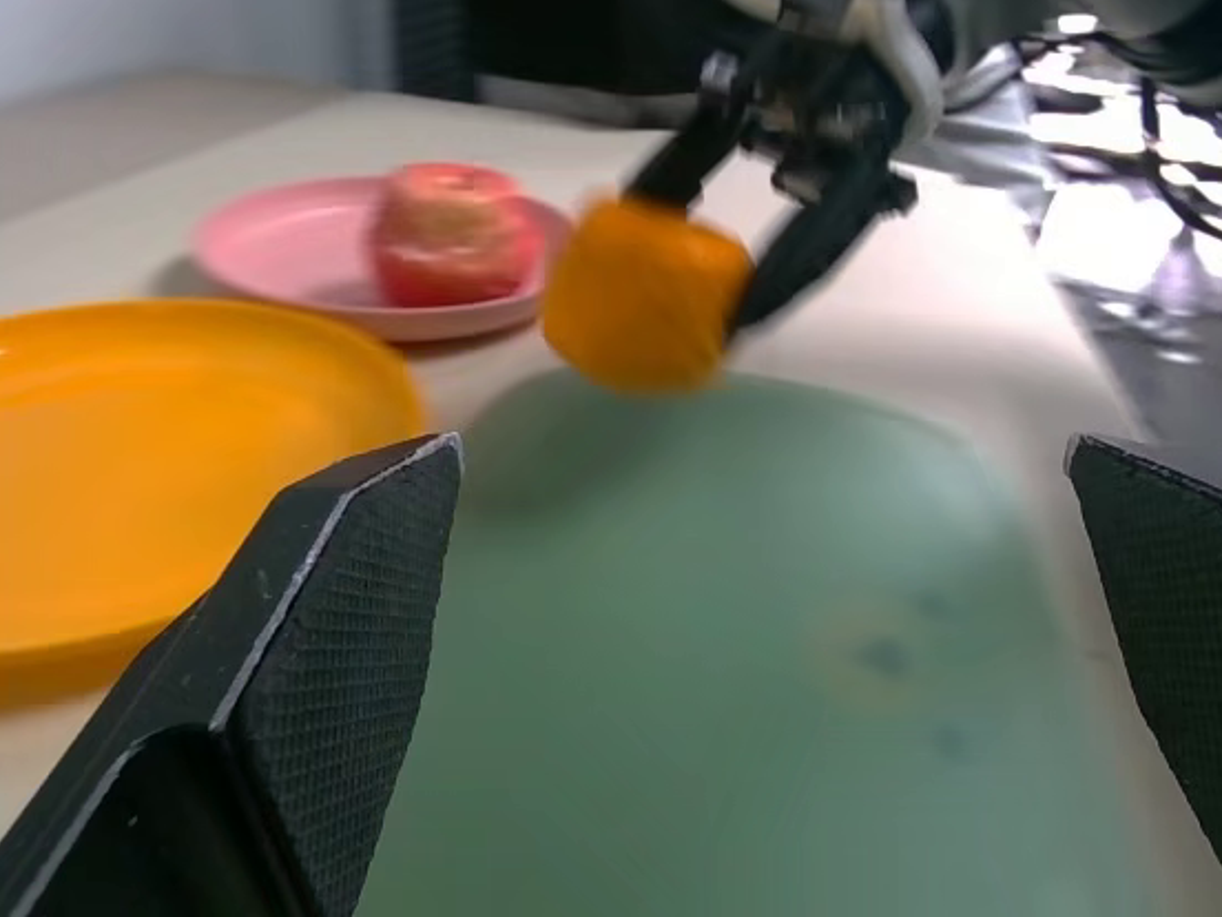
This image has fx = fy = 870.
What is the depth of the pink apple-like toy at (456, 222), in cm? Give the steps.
Real size ≈ 6.5 cm
Edge pixels: (456, 165), (456, 304)
Apparent size = 304 − 165 = 139 px
Depth = focal length × real size / apparent size = 870 × 6.5 / 139 = 40.7 cm
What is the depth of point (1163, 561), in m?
0.08
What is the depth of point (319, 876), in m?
0.06
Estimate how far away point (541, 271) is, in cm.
46.1
